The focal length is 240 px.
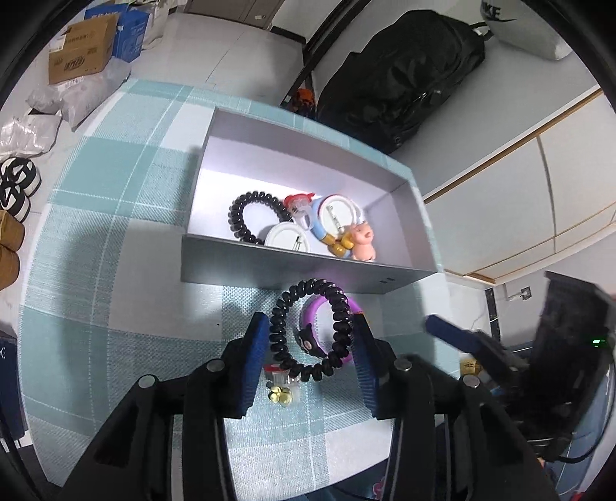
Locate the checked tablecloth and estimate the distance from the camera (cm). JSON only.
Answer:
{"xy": [116, 216], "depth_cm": 12.0}

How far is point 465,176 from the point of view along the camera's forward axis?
1.182 ft

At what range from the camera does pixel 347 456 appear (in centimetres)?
13.9

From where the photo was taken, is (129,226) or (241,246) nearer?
(241,246)

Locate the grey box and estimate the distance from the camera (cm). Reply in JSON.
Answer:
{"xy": [308, 266], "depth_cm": 12.7}

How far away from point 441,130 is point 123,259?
0.554m

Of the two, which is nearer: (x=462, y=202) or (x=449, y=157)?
(x=449, y=157)

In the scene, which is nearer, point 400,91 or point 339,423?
point 339,423

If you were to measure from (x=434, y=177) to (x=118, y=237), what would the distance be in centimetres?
50.0

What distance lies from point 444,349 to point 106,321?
1.076 feet

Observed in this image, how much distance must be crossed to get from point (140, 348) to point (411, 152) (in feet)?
1.883

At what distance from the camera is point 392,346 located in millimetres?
202

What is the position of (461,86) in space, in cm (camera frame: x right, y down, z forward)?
(32.9, -37.7, 31.9)

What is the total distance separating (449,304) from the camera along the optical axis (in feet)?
0.915

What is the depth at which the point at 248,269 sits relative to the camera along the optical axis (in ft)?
0.405

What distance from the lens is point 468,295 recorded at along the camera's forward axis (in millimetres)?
1275

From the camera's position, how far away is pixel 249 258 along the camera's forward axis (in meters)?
0.110

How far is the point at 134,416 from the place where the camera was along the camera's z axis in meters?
0.048

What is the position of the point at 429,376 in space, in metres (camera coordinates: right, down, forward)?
(0.043, 0.040, 0.068)

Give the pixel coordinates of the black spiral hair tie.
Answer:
[308,328]
